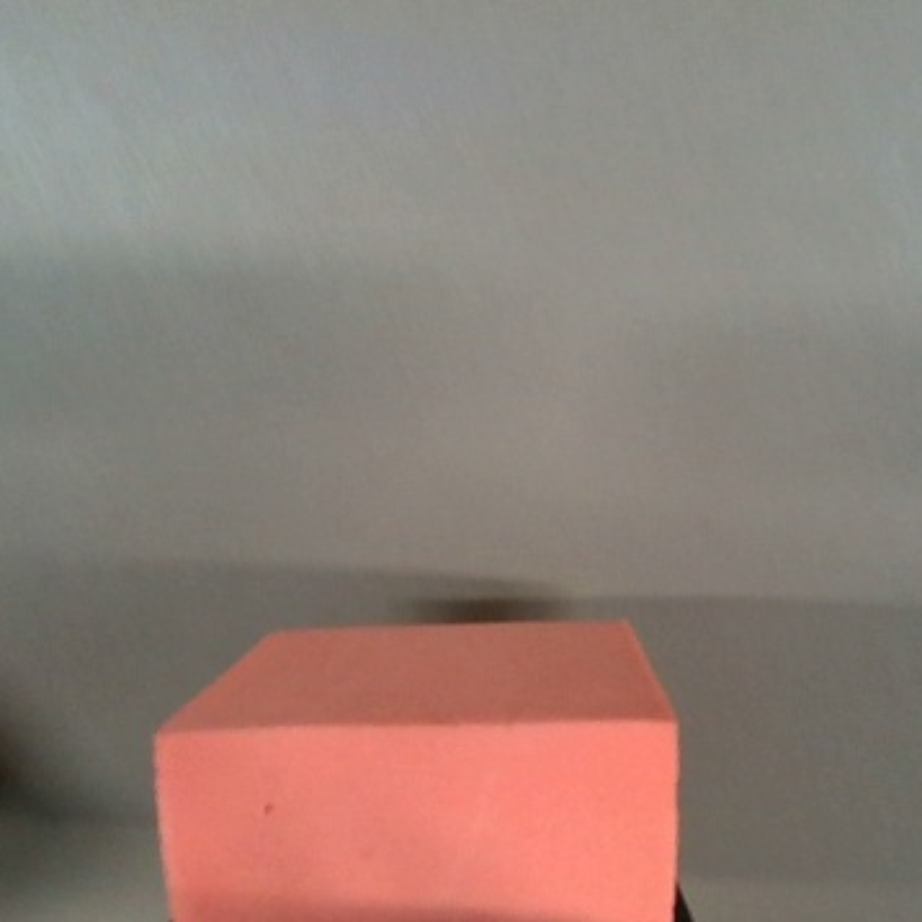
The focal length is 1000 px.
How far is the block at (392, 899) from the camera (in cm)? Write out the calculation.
Actual size: about 6.0 cm
Edges: (172, 901), (674, 897)
Apparent size = sqrt((674 - 172)^2 + (901 - 897)^2) = 502 px
Distance from the camera = focal length * actual size / apparent size = 1000 * 6.0 / 502 = 12.0 cm
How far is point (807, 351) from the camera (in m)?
0.183
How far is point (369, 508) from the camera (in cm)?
20.0
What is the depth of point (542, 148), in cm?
17.7
